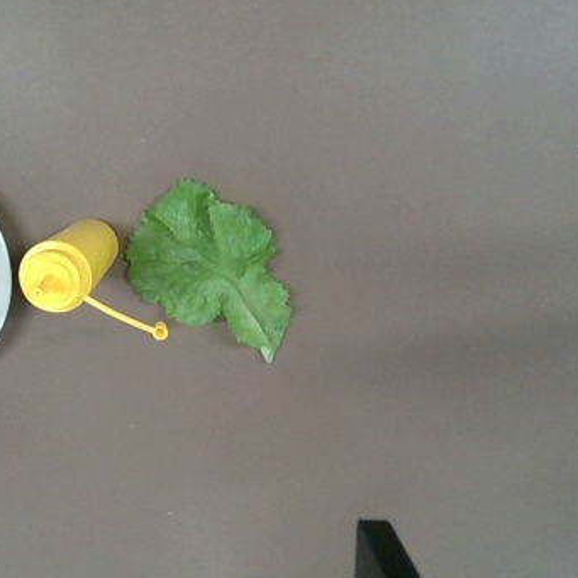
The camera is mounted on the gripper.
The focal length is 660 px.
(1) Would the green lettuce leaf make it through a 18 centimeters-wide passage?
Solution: yep
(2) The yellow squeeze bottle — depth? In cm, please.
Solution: Its depth is about 41.1 centimeters.
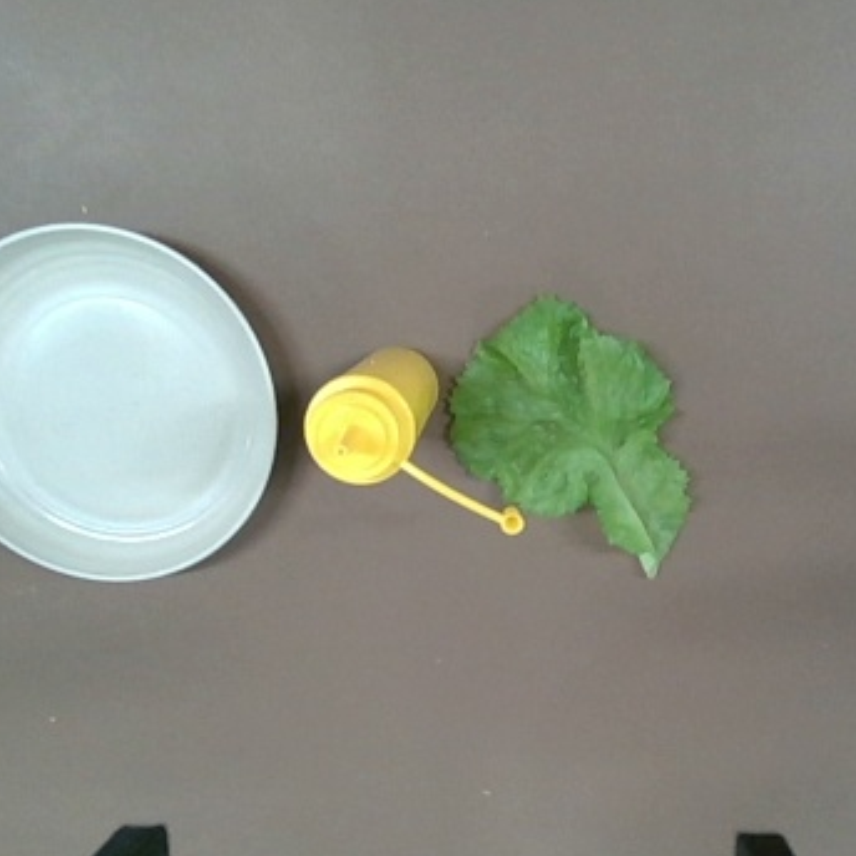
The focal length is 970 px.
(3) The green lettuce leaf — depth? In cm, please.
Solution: Its depth is about 53.5 centimeters.
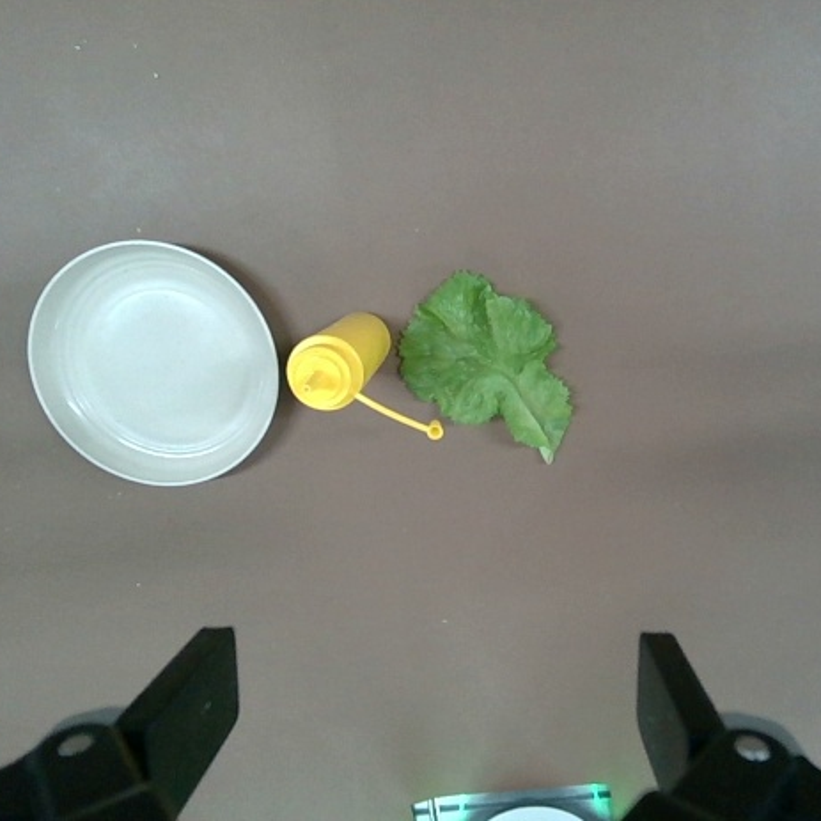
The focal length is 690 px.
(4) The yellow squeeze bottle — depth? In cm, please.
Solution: Its depth is about 41.0 centimeters.
